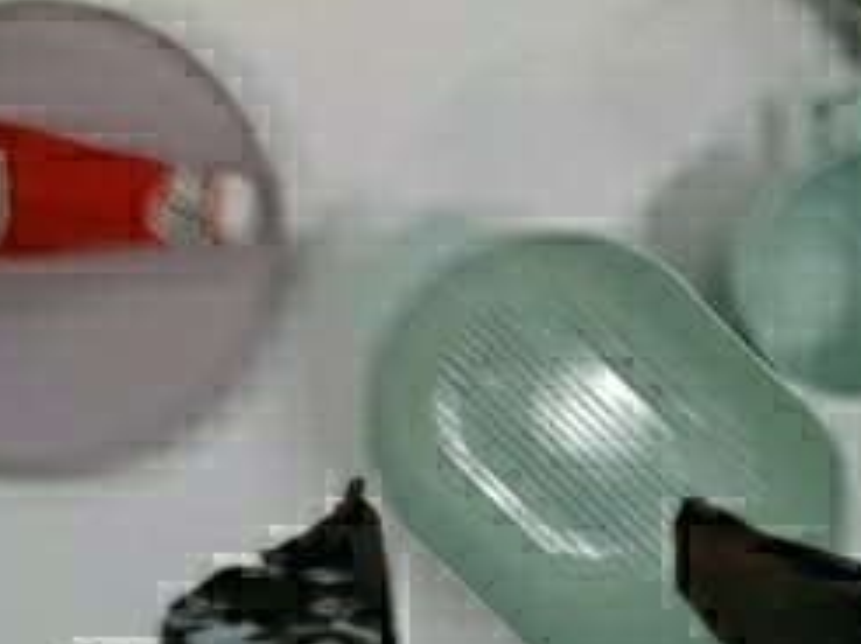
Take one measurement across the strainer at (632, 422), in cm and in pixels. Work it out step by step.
Physical span ≈ 17.8 cm
Opposite edges: (468, 586), (726, 329)
Span in pixels = √((726 − 468)² + (586 − 329)²) = 364 px
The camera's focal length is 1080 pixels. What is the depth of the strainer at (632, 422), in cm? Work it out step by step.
Depth = focal length × physical span / span in pixels = 1080 × 17.8 / 364 = 52.8 cm
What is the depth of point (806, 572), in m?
0.142
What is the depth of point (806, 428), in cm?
52.8
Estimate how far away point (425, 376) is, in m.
0.533
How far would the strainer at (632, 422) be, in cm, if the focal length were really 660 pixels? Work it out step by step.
Depth = focal length × physical span / span in pixels = 660 × 17.8 / 364 = 32.3 cm
